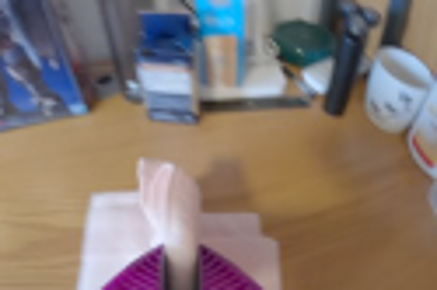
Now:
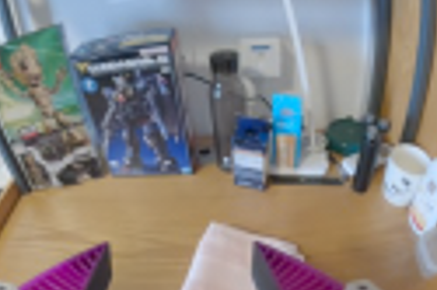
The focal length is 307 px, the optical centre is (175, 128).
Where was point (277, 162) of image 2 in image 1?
[211, 80]
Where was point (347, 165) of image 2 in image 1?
[311, 79]
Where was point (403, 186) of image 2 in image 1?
[402, 105]
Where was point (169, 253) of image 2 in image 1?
[66, 245]
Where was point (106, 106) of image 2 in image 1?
out of view
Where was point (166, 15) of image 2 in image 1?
out of view
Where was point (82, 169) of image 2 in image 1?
out of view
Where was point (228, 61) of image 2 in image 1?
out of view
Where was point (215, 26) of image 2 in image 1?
out of view
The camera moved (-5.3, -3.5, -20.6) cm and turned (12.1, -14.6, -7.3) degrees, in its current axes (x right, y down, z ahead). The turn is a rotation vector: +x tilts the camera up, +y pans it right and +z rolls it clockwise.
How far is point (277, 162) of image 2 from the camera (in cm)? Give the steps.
In image 1: (211, 80)
Lens distortion: too large to triangulate
Estimated depth ≈ 60.7 cm
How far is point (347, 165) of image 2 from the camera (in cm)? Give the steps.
In image 1: (311, 79)
Lens distortion: too large to triangulate
Estimated depth ≈ 57.2 cm
